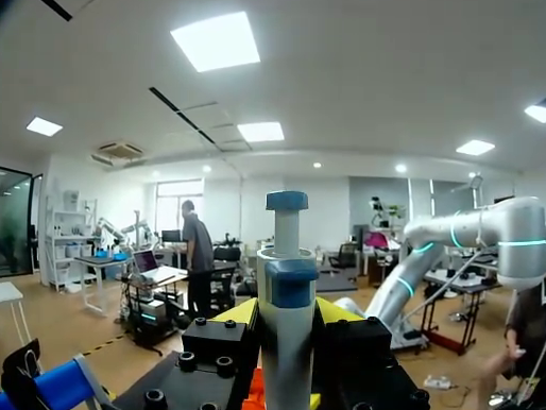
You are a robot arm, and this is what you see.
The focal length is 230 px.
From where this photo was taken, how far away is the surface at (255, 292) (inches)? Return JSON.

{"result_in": 96.0}

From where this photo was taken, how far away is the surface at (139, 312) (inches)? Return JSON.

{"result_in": 69.7}

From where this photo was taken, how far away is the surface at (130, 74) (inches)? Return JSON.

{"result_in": 62.0}

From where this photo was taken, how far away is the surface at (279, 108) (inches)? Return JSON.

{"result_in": 100.9}

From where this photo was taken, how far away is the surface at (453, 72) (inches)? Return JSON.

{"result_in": 52.5}

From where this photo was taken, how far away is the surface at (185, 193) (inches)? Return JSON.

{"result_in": 218.6}

